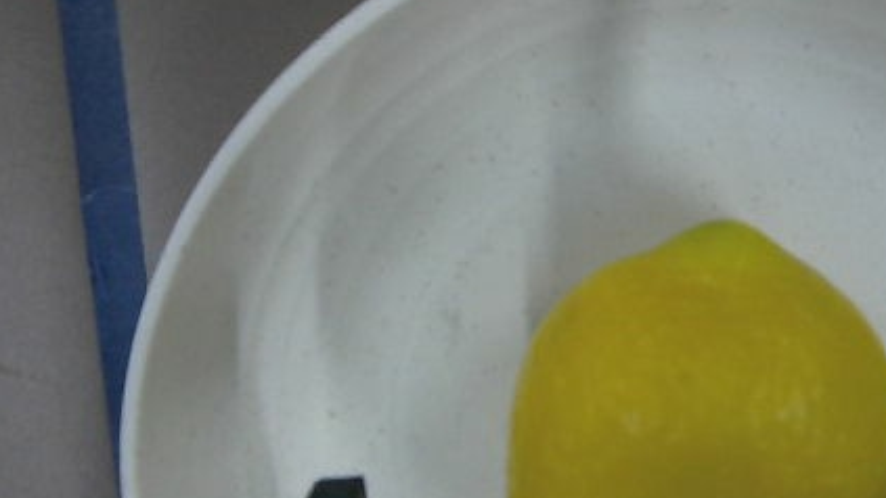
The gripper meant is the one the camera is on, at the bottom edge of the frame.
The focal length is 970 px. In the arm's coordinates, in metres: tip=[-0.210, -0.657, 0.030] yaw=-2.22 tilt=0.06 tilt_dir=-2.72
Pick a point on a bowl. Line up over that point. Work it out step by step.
Bowl: pixel (855, 72)
Going straight down, the gripper lands at: (658, 494)
Offset right in the picture ≈ 0.038 m
Offset up in the picture ≈ 0.068 m
Picture right, in the arm's axes = (cos(yaw), sin(yaw)) = (cos(-2.22), sin(-2.22)) = (-0.605, -0.797)
Picture up, in the arm's axes = (-sin(yaw), cos(yaw)) = (0.797, -0.605)
Move = offset right * picture right + offset up * picture up = 0.038 * (-0.605, -0.797) + 0.068 * (0.797, -0.605) = (0.031, -0.071) m
Target = tip + move = (-0.210, -0.657) + (0.031, -0.071) = (-0.179, -0.728) m
Distance to move = sqrt(0.031^2 + (-0.071)^2) = 0.077 m
Already lined up (within 0.02 m)? 0.077 >= 0.02, so no
